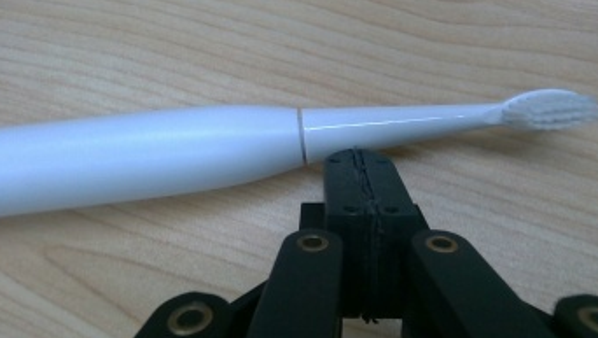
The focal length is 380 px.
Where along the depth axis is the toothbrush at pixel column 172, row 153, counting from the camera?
Around 4.2 in.
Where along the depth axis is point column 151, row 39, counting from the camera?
Around 5.5 in.
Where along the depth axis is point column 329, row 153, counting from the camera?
Around 3.7 in.
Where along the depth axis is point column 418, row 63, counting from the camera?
Around 5.0 in.
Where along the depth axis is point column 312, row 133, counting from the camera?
Around 3.5 in.
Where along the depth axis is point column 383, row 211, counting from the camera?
Around 3.0 in.
